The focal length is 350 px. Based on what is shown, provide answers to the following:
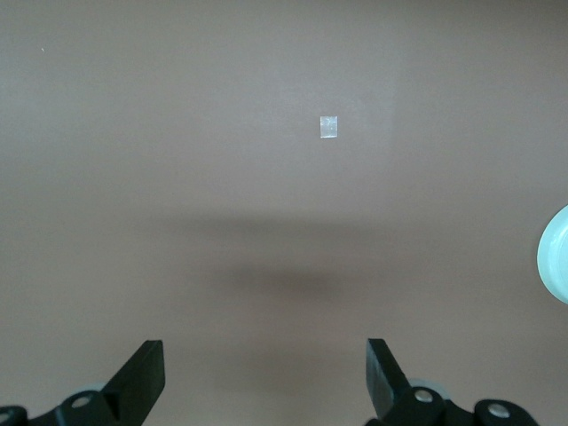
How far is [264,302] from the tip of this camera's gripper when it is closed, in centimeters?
38.3

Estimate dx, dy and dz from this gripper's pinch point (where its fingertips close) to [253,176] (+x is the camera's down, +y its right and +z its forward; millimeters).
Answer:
(-122, -39, 344)

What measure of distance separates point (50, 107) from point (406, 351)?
65.8cm

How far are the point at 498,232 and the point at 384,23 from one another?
0.34m

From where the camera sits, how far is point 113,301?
548mm

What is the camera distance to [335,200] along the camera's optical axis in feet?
1.67

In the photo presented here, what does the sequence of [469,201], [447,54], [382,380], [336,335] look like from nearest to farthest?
[382,380] < [447,54] < [469,201] < [336,335]

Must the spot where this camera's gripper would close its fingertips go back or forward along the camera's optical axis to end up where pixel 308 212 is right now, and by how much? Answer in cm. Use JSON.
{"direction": "forward", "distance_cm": 35.0}

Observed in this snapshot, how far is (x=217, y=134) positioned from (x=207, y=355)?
1.154 ft

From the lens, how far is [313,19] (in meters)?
0.47

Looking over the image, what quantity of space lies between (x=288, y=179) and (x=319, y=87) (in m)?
0.14

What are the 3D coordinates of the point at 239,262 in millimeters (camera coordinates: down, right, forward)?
(70, -73, 530)

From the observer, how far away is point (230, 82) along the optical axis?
48.7cm

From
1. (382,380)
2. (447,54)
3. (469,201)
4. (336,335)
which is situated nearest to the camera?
(382,380)

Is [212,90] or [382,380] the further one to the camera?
[212,90]

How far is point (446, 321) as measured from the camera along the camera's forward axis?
536 millimetres

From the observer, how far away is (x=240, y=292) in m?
0.54

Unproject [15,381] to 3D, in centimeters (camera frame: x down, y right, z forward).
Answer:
(27.7, -45.7, 57.7)

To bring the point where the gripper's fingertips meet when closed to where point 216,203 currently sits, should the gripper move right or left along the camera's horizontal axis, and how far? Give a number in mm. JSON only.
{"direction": "left", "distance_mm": 94}

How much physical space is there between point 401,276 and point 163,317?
38.0 centimetres

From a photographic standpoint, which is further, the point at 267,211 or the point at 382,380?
the point at 267,211

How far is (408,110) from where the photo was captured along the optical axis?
0.49m

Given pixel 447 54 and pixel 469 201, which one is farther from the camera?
pixel 469 201

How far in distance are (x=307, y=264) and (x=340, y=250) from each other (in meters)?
0.05

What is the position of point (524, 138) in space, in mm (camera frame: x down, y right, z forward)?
(-112, 339, 487)

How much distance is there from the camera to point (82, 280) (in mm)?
544

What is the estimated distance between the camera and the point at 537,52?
0.47 meters
